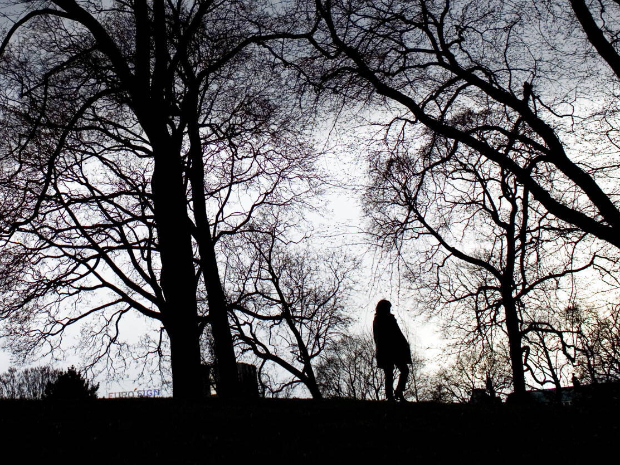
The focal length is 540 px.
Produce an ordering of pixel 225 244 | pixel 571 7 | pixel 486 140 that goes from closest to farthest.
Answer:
1. pixel 571 7
2. pixel 486 140
3. pixel 225 244

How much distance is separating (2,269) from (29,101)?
4.95m

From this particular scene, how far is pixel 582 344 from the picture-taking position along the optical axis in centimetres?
1796

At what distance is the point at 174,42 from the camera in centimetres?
1323

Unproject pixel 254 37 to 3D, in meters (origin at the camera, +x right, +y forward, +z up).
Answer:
(-1.14, 11.35, 4.06)

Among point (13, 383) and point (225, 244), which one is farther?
point (13, 383)

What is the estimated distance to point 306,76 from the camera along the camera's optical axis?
1074 centimetres

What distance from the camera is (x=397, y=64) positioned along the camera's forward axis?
34.5 feet

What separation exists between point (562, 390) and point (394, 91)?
31.0ft

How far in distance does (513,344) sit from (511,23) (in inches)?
403

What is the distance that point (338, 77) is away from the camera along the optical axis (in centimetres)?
1046

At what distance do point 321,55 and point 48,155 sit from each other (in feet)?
22.4

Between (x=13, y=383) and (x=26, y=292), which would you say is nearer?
(x=26, y=292)

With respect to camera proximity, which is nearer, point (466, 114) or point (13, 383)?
point (466, 114)

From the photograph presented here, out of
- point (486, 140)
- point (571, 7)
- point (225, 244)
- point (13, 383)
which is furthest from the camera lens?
point (13, 383)

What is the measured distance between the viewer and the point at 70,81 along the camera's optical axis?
11.9 metres

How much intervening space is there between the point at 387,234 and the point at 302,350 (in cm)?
1370

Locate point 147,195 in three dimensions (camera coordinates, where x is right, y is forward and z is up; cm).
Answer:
(-431, 1462, 98)

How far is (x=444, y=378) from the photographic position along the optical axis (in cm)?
4918

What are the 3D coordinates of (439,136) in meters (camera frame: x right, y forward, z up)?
(2.72, 11.34, 2.02)

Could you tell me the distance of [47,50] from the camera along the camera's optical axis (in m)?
12.2

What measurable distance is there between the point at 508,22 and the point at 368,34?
276cm

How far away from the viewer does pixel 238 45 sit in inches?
456
